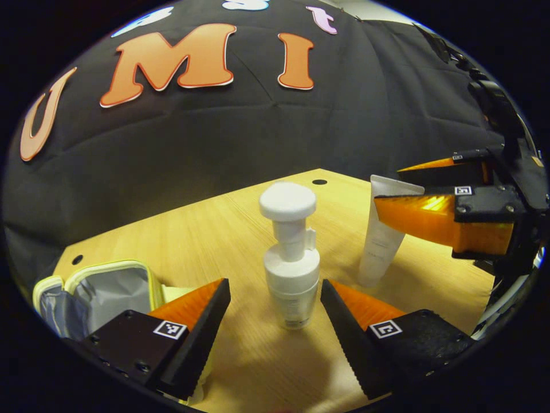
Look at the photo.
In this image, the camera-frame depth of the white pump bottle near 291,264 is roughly 118 millimeters.
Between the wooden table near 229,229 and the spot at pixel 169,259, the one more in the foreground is the spot at pixel 169,259.
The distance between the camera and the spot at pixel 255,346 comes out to 159 millimeters.
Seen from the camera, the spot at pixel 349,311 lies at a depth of 89 millimeters.
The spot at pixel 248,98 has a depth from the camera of 505 millimeters.
